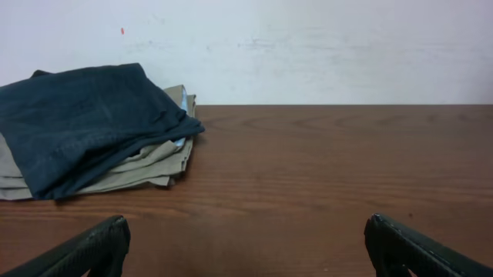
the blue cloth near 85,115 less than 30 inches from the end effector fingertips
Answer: Yes
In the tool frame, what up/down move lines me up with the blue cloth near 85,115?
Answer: 2.8 inches down
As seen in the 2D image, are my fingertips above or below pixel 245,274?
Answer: Above
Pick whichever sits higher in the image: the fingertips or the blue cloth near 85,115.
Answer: The blue cloth near 85,115
